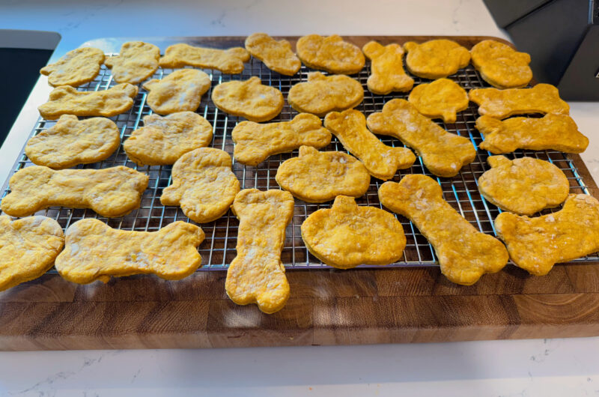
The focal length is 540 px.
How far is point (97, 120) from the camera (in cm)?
39.5
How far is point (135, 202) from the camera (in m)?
0.350
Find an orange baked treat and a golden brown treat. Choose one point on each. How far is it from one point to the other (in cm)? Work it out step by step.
Orange baked treat: pixel (445, 229), depth ~ 34.0 cm
Golden brown treat: pixel (129, 252), depth ~ 32.5 cm
Offset in the image plane ~ 19.5 cm
Depth offset = 34.0 - 32.5 = 1.5 cm
Total distance = sqrt(offset in the image plane**2 + depth offset**2) = sqrt(19.5**2 + 1.5**2) = 19.6 cm
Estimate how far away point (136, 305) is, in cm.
31.7
